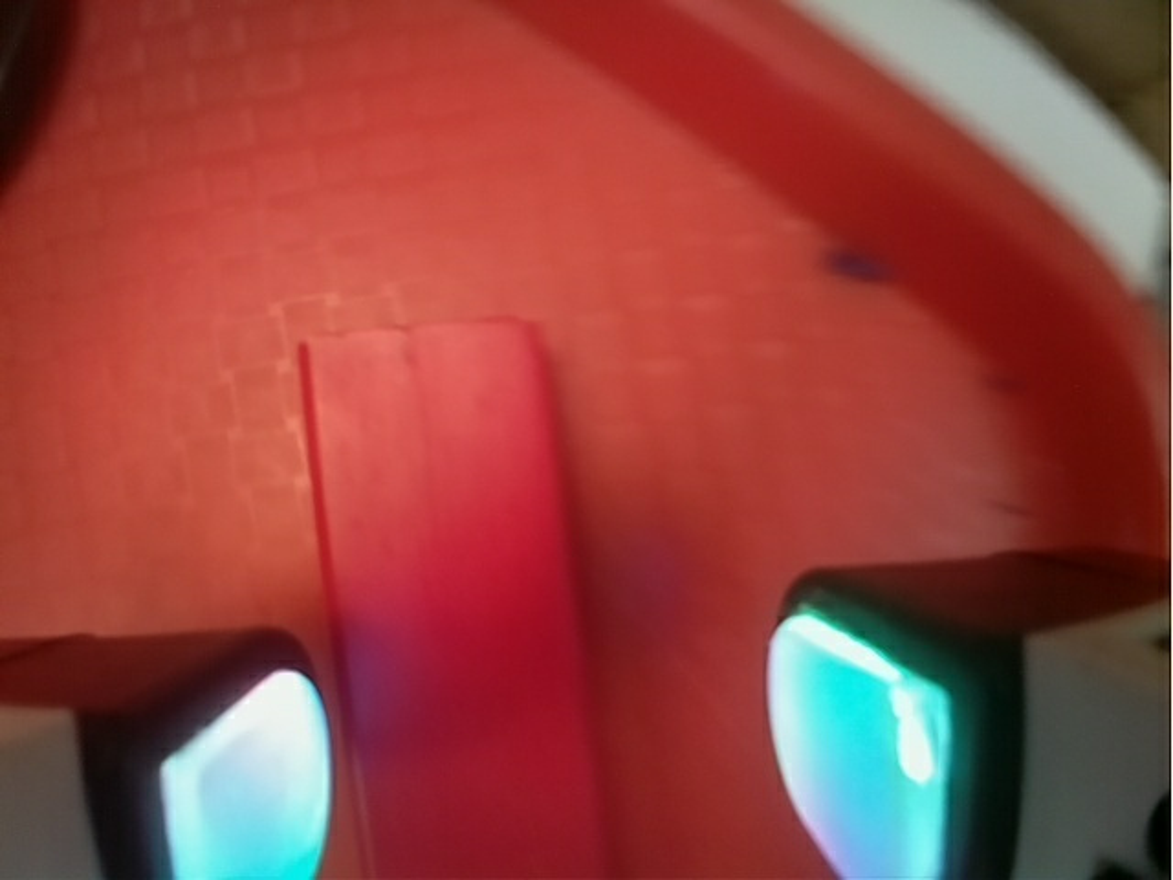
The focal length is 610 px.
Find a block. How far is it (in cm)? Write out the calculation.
Pixel: (449, 607)
Endpoints: (333, 621), (575, 592)
Size in pixels = √((575 - 333)² + (621 - 592)²) = 244 px
Real size ≈ 3.1 cm
Depth = focal length · real size / size in pixels = 610 · 3.1 / 244 = 7.8 cm
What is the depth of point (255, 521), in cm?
8.5
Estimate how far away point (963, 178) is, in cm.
7.7
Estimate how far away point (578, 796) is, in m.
0.076
